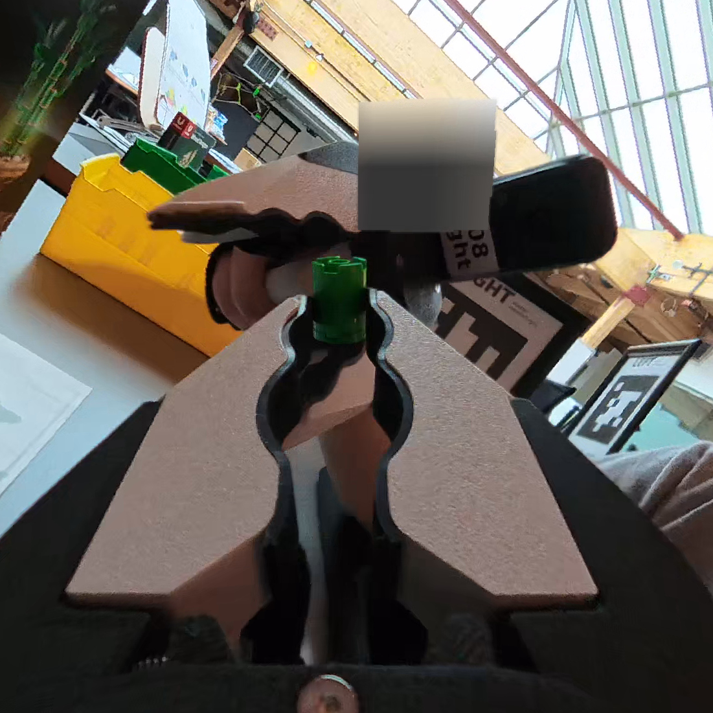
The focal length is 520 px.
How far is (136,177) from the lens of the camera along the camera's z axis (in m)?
0.68

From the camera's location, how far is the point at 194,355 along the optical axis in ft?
1.93

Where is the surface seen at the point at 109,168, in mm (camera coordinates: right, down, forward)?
(-318, -243, 656)

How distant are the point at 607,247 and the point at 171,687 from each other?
21.7cm

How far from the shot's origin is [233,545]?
70 mm

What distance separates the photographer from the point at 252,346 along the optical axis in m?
0.11

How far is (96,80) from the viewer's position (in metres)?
0.47

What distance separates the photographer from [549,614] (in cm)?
6.4

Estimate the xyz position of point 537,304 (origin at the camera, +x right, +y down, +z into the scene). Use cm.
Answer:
(25.0, -7.3, 72.5)

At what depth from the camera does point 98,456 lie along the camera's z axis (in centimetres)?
8.3

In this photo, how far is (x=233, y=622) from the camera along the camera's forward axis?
0.07 meters

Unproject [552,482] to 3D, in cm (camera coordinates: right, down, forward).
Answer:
(2.9, 1.9, 8.0)

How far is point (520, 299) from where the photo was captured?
28.80 inches

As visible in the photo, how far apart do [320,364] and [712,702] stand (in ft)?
0.44
